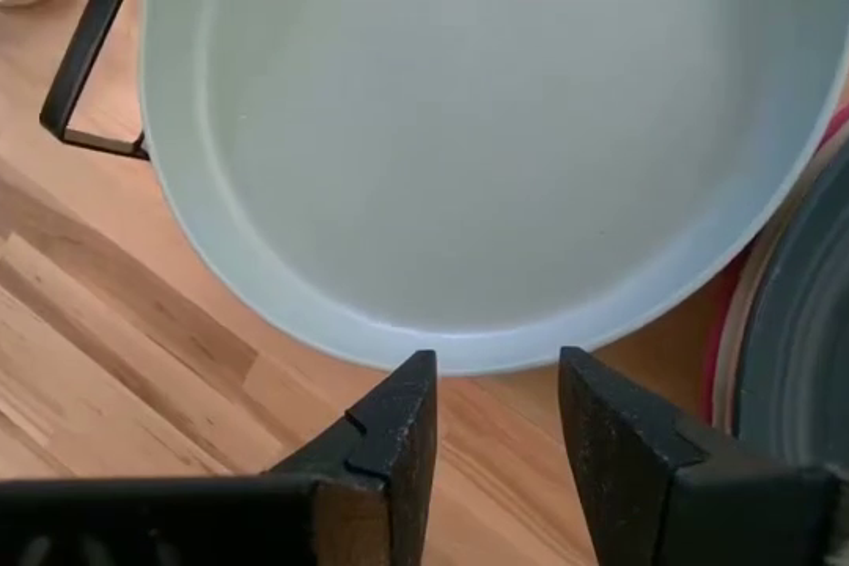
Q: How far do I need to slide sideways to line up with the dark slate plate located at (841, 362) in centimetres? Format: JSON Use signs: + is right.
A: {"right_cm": 8.5}
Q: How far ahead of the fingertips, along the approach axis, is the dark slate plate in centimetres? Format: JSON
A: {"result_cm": 1.3}
